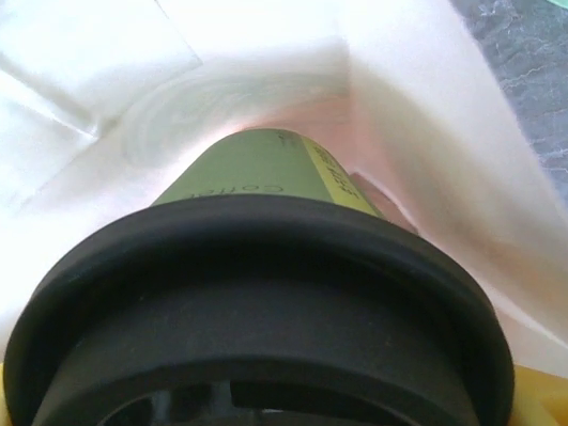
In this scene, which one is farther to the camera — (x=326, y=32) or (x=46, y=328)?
(x=326, y=32)

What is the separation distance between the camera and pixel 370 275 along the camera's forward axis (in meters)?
0.060

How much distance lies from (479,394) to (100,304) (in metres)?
0.064

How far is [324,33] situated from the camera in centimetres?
34.3

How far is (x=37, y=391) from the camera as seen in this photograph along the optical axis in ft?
0.226

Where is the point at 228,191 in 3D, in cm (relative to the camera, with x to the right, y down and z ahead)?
(-1.0, -0.4, 7.3)

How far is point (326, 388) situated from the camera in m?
0.050

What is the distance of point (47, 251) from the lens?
286 mm

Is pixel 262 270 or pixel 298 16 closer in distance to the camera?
pixel 262 270

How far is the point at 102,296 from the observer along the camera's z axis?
2.41 inches

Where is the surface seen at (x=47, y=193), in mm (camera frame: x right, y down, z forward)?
(-167, -14, 289)

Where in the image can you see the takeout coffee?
(264, 166)

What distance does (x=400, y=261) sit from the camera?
5.8 cm

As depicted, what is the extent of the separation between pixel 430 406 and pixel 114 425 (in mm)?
44

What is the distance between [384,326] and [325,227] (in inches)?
0.60

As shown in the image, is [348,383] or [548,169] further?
[548,169]

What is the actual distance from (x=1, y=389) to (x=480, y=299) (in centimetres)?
8.0

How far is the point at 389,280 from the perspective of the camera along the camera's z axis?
6.1cm
